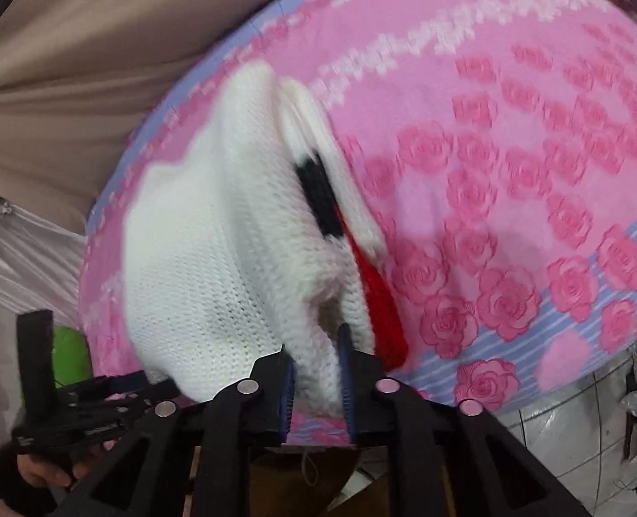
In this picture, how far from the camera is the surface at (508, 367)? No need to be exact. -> Around 11 centimetres.
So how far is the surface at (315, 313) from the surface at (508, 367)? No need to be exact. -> Around 11 centimetres.
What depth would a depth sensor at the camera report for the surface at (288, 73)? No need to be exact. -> Roughly 27 centimetres from the viewpoint.
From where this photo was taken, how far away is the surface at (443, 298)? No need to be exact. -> About 14 centimetres from the camera.
